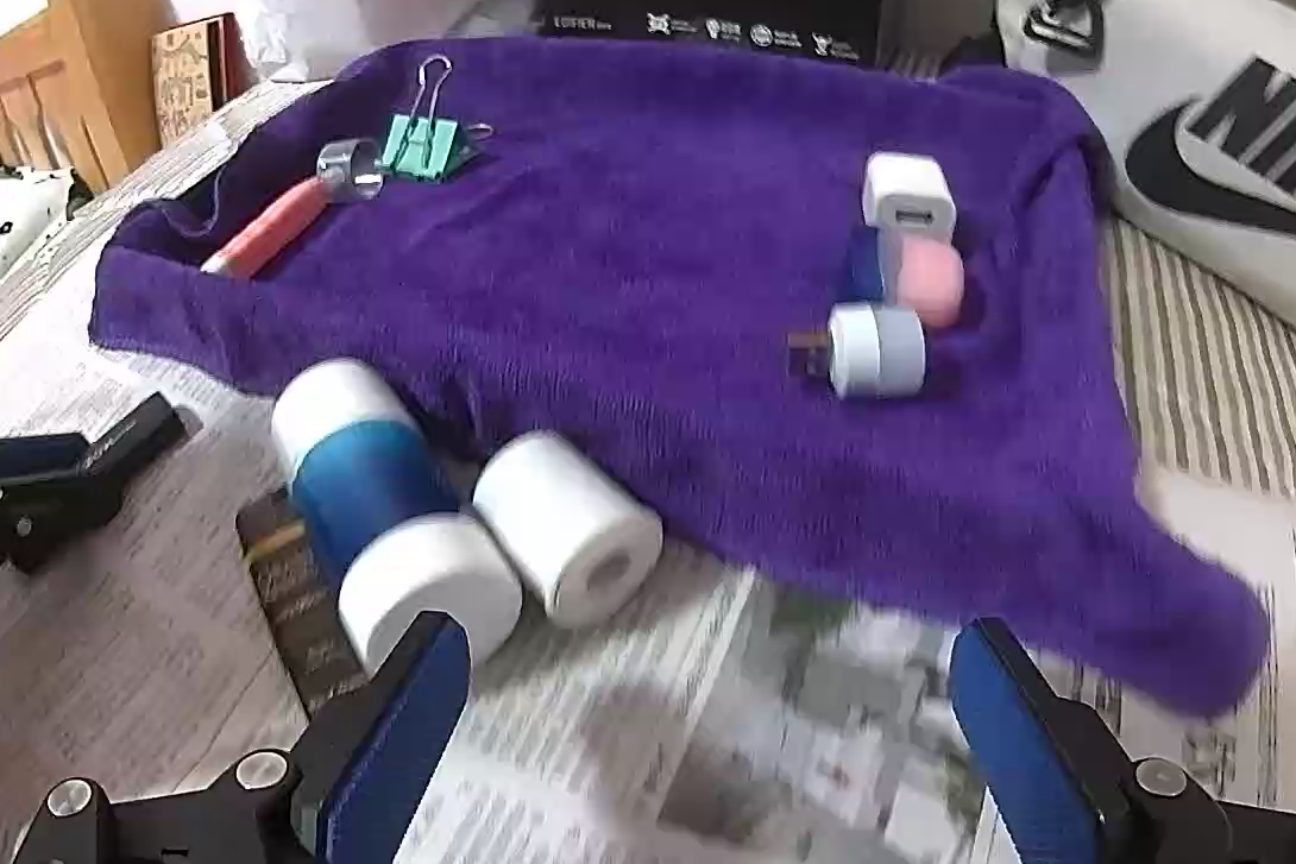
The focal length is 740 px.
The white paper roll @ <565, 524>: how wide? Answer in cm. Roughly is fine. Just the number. 3
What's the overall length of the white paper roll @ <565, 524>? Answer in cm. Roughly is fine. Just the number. 4
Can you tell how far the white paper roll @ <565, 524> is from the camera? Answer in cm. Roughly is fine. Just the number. 14
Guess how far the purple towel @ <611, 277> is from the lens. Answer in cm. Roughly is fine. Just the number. 23
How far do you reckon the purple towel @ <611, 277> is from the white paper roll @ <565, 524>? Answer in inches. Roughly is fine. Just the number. 4
